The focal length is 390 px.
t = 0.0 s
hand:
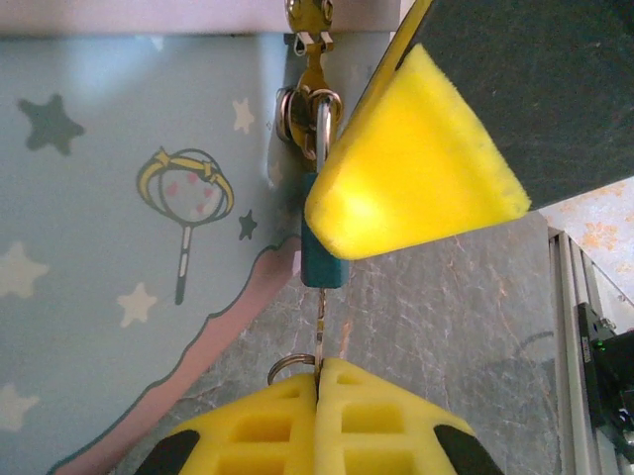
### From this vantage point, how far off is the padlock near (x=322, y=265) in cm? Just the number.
9.6

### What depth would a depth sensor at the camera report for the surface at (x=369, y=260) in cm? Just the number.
27.8

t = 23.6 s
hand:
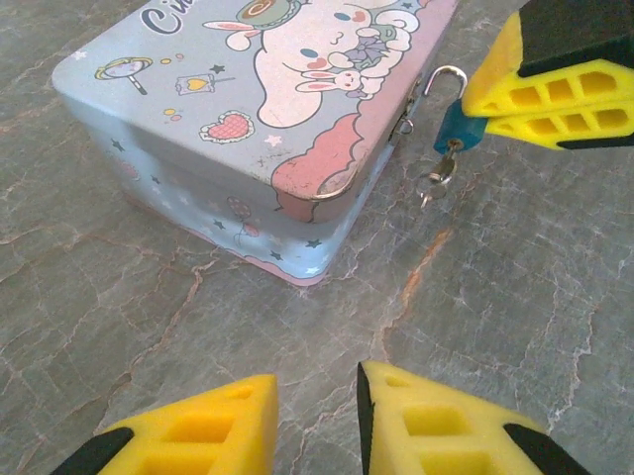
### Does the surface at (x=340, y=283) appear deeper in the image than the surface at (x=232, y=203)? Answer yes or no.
yes

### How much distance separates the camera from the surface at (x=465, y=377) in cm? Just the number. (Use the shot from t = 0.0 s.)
26.9

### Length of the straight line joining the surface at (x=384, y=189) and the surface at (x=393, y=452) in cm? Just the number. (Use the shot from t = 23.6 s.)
18.5

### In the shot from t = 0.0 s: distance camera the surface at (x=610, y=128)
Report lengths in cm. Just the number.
6.6

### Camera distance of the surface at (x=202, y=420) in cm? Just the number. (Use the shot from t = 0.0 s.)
6.7

